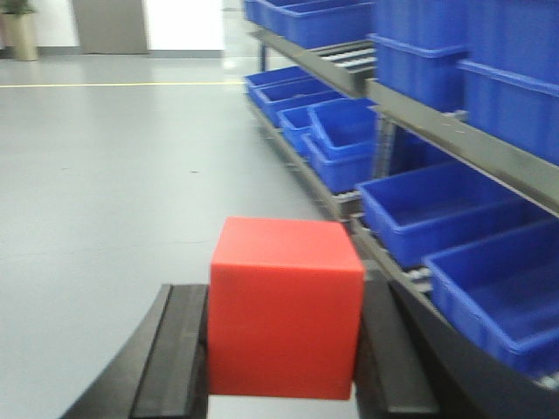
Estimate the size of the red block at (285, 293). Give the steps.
Real size ≈ 4.6 cm
Endpoints: (281, 395), (289, 220)
Apparent size = √((289 - 281)² + (395 - 220)²) = 175 px
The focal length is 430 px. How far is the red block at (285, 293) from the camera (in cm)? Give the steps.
Distance = focal length · real size / apparent size = 430 · 4.6 / 175 = 11.3 cm
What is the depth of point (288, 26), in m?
2.191
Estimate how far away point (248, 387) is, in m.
0.110
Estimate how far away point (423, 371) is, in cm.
8.4
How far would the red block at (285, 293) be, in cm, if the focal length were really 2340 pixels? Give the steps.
Distance = focal length · real size / apparent size = 2340 · 4.6 / 175 = 61.5 cm
